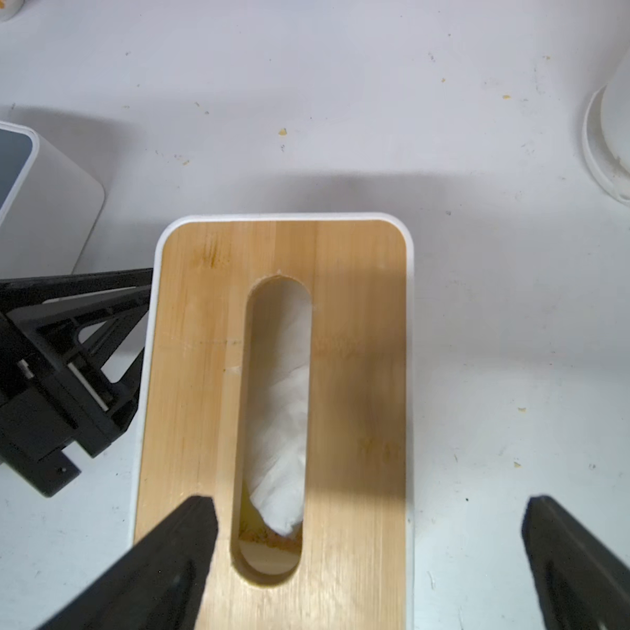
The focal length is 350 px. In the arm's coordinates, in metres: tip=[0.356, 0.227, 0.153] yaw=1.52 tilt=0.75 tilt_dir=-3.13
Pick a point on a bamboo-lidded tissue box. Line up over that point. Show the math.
Bamboo-lidded tissue box: at (328, 576)
Where the gripper would land: (372, 487)
Gap right in the image ≈ -0.017 m
Gap up in the image ≈ -0.028 m
Image right, in the arm's axes = (cos(yaw), sin(yaw)) = (cos(1.52), sin(1.52)) = (0.051, 0.999)
Image up, in the arm's axes = (-sin(yaw), cos(yaw)) = (-0.999, 0.051)
Move = gap right × image right + gap up × image up = -0.017 × (0.051, 0.999) + (-0.028) × (-0.999, 0.051) = (0.027, -0.018) m
Target = tip + move = (0.356, 0.227) + (0.027, -0.018) = (0.383, 0.209) m
Distance to move = √(0.027² + (-0.018)²) = 0.032 m
Lined up before the move (within 0.02 m)? 0.032 ≥ 0.02, so no
